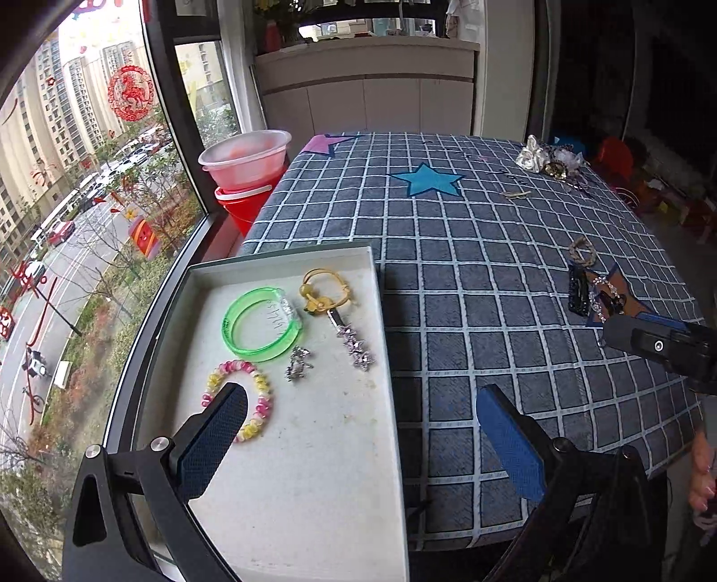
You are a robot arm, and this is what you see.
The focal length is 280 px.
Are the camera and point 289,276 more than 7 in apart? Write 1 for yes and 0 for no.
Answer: 1
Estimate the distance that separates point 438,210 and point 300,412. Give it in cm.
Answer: Approx. 29.9 cm.
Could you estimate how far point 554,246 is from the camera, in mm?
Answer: Approx. 293 mm.
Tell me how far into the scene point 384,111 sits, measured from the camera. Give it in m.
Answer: Approx. 1.170 m.
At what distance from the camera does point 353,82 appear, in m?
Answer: Approx. 1.043 m.
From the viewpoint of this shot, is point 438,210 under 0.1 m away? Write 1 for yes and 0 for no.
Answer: 0
